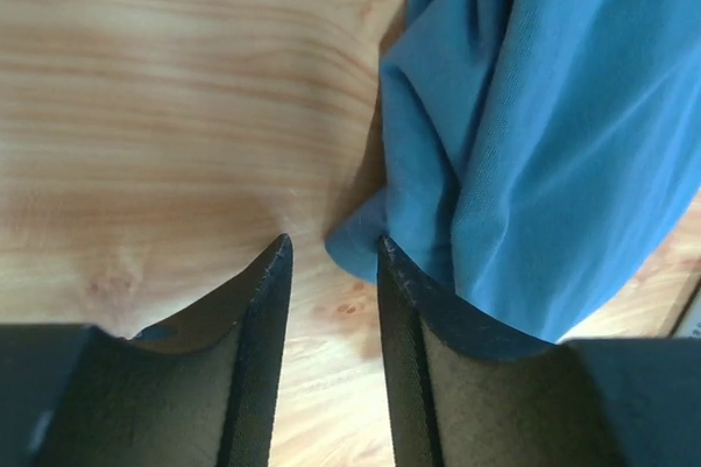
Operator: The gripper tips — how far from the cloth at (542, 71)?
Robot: Approximately 8.4 cm
